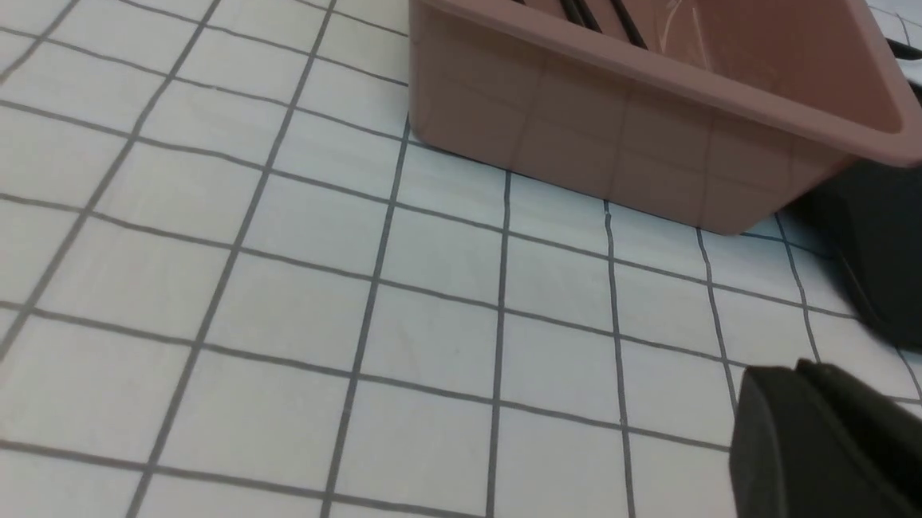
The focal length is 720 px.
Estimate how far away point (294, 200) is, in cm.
27.0
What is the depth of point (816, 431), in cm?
9.6
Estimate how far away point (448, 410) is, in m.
0.236
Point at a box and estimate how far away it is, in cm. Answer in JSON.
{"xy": [637, 103], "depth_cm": 27.2}
